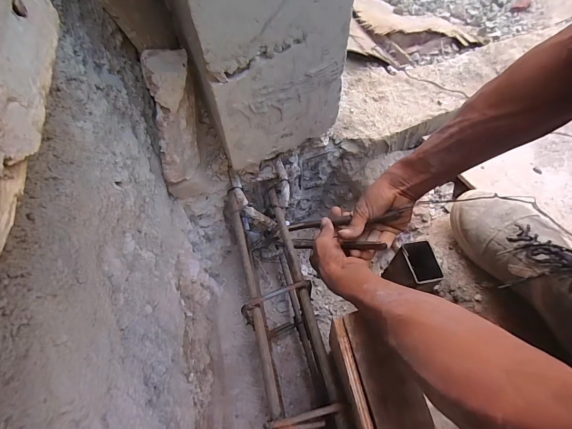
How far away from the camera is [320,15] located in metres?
0.34

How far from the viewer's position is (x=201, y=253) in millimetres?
605

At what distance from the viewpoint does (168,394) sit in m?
0.33

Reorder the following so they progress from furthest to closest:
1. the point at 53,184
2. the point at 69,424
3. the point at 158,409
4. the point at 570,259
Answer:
the point at 570,259, the point at 158,409, the point at 53,184, the point at 69,424

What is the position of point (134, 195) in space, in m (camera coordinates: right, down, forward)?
(-0.163, -0.021, 0.338)

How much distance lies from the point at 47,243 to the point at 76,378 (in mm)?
85

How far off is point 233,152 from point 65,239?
282 mm

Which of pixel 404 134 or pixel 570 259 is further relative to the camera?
pixel 404 134

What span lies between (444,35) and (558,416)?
81.2cm

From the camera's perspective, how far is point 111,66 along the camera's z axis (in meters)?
0.37

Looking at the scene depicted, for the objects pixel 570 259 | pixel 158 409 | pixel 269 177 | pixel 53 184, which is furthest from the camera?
pixel 269 177

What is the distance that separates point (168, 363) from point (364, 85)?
594 millimetres

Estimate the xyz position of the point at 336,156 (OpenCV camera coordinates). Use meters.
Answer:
(0.099, -0.114, 0.613)

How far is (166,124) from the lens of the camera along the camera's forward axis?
1.445ft

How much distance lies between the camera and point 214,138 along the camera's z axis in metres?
0.60

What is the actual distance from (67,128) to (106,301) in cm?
14.1

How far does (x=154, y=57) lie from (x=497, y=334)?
0.50 meters

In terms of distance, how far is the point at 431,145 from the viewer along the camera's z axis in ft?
1.23

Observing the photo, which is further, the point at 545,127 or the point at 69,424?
the point at 545,127

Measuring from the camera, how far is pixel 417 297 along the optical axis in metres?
0.30

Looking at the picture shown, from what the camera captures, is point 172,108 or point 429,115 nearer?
point 172,108

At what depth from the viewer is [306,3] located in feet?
1.07

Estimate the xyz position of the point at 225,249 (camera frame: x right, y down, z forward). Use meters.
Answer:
(-0.131, 0.074, 0.676)
